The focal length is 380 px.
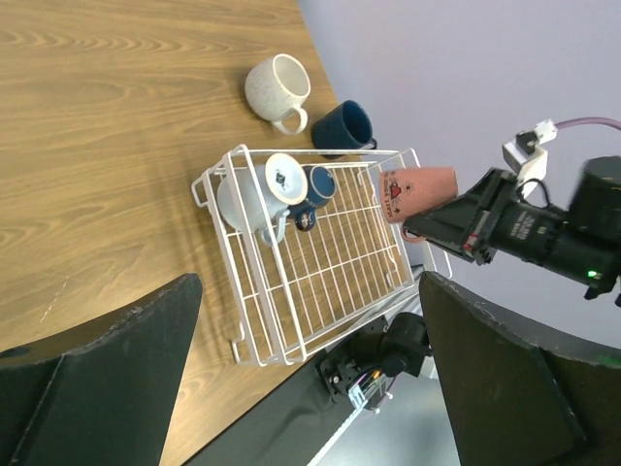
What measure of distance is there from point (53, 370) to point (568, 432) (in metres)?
0.09

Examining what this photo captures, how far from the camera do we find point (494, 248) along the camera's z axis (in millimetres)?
406

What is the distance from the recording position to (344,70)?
0.86 metres

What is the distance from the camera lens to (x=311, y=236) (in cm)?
64.5

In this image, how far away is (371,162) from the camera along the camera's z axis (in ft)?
2.63

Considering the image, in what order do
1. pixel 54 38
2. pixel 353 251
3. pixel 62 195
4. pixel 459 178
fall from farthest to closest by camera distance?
pixel 459 178, pixel 353 251, pixel 54 38, pixel 62 195

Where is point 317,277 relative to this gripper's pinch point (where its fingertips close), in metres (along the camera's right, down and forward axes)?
(0.009, 0.057, 0.482)

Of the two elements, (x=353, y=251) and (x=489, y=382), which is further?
(x=353, y=251)

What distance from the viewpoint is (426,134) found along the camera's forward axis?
2.592 ft

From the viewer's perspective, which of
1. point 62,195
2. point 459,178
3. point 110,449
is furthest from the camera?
point 459,178

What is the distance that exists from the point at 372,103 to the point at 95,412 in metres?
0.85

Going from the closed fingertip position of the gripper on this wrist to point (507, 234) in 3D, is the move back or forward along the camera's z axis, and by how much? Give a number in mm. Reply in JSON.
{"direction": "forward", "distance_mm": 237}

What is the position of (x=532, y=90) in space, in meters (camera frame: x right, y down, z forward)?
(0.381, -0.245, 0.651)

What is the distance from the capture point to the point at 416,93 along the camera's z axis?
77.7 centimetres

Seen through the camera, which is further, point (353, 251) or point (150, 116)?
point (353, 251)

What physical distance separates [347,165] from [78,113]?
46.2 cm

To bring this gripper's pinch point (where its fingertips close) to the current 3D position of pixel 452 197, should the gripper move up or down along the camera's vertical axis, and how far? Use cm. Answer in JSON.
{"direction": "up", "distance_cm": 5.8}

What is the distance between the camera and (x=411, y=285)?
2.644 feet

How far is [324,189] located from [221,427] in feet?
1.09

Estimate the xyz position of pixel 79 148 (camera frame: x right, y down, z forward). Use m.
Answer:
(-0.271, -0.097, 0.434)

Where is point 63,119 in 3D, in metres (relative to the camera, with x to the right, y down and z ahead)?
(-0.287, -0.129, 0.431)

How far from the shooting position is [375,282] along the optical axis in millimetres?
732

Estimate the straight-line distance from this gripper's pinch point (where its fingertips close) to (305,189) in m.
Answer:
0.33

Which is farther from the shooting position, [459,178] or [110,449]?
[459,178]

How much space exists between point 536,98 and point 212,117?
1.803 feet

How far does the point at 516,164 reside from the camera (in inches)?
15.90

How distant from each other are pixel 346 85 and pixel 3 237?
2.371 ft
